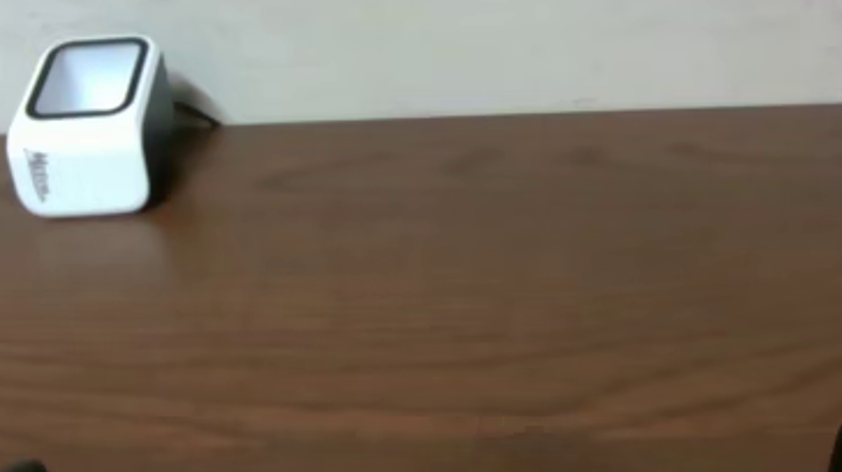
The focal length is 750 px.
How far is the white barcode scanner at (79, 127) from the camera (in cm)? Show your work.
True size ≈ 10.2 cm
Edges: (10, 127), (172, 127)
Apparent size = 172 - 10 = 162 px
Distance from the camera = focal length * true size / apparent size = 750 * 10.2 / 162 = 47.2 cm
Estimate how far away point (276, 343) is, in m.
0.375
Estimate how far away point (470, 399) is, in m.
0.334
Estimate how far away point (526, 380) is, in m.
0.343
